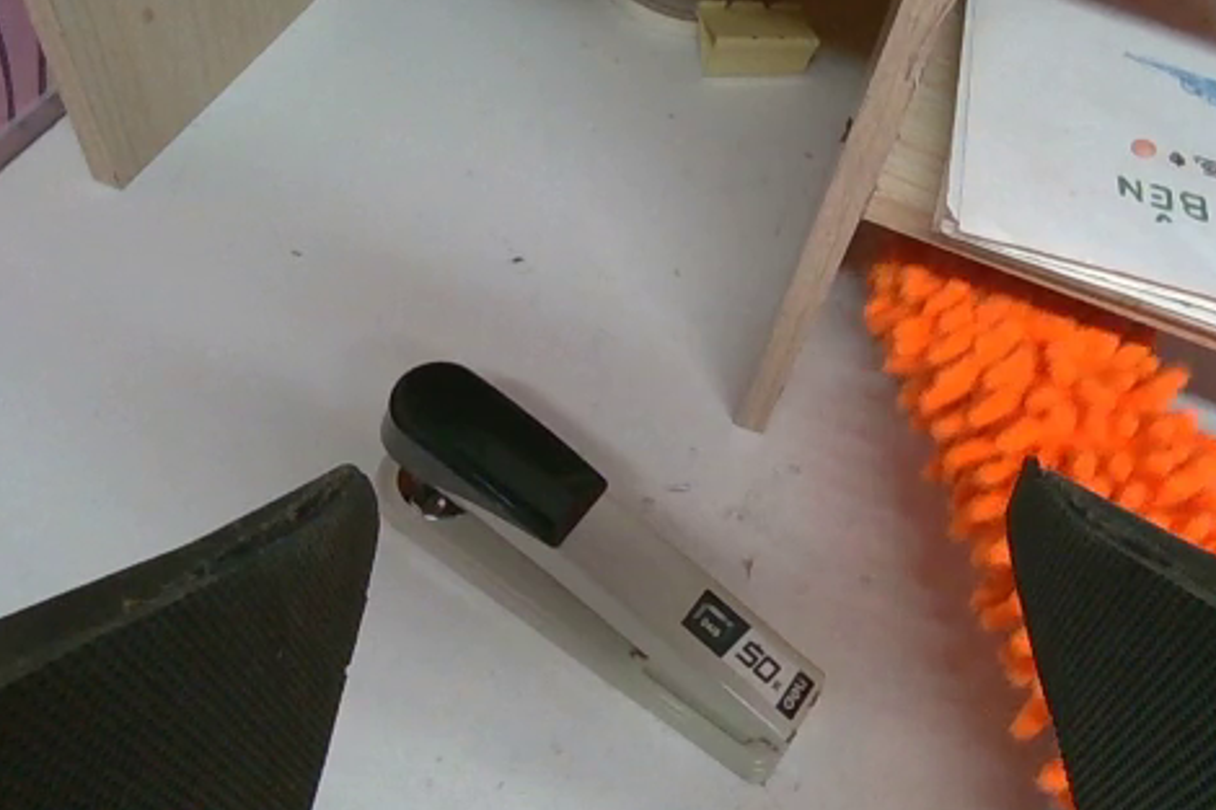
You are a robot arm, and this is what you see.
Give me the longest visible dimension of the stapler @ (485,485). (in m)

Probably 0.140 m.

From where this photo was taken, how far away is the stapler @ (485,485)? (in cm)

About 27.4 cm from the camera.

